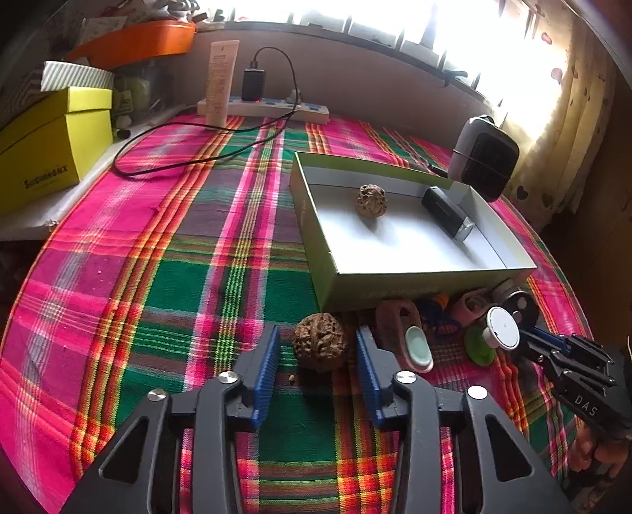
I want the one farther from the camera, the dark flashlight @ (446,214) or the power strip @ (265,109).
The power strip is more distant.
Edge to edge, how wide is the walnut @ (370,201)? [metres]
My estimate is 0.03m.
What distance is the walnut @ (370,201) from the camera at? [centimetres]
20cm.
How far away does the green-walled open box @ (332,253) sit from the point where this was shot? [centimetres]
Approximately 12cm.
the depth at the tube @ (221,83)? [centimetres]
Roughly 26cm from the viewpoint.
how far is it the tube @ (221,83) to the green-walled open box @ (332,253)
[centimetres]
I get 32cm.
